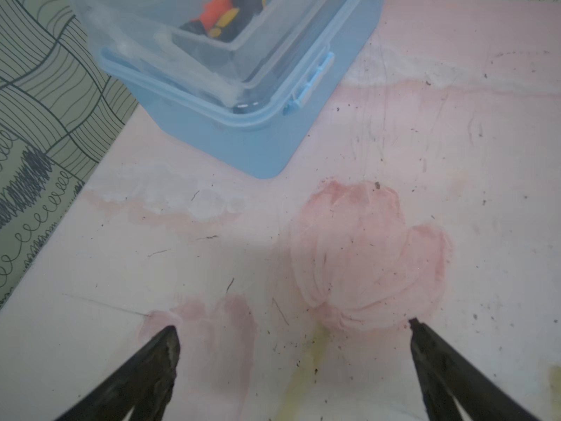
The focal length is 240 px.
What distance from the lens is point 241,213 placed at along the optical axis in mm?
191

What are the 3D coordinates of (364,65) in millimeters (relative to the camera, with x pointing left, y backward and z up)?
(-91, -246, 147)

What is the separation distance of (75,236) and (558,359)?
0.338 m

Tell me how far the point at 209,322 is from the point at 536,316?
0.205m

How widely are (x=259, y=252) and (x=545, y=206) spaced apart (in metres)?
0.213

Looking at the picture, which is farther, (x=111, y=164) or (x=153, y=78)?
(x=111, y=164)

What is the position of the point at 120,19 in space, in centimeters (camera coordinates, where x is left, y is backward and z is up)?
(9.5, -14.4, 10.6)

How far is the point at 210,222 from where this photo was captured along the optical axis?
19.2cm

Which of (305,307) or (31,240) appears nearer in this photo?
(305,307)

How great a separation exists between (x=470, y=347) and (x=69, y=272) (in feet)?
0.915

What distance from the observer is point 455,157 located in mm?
186

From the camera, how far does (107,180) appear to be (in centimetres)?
22.3

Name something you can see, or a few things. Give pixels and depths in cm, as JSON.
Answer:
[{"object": "blue-lidded box", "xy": [248, 120], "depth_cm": 13.5}]

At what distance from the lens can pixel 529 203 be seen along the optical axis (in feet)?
0.533

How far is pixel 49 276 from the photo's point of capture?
0.191m

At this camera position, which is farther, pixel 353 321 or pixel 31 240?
pixel 31 240

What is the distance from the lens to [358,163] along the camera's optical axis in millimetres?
196

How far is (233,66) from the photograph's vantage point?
128 mm
